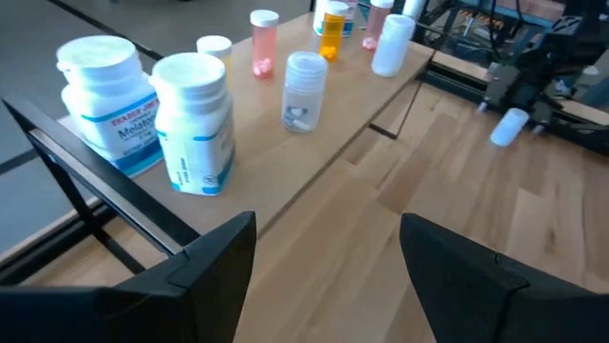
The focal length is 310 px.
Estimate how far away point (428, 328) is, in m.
0.317
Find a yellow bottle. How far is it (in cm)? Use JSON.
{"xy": [330, 15], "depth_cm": 34.0}
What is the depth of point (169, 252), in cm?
15.4
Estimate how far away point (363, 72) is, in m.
0.365
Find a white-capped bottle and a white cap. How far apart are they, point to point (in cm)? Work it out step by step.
White-capped bottle: pixel (195, 129), depth ~ 17.1 cm
White cap: pixel (263, 17), depth ~ 29.2 cm
Gap in the image plane ~ 12.6 cm
Depth gap = 29.2 - 17.1 = 12.1 cm
Distance = sqrt(gap in the image plane**2 + depth gap**2) = sqrt(12.6**2 + 12.1**2) = 17.5 cm
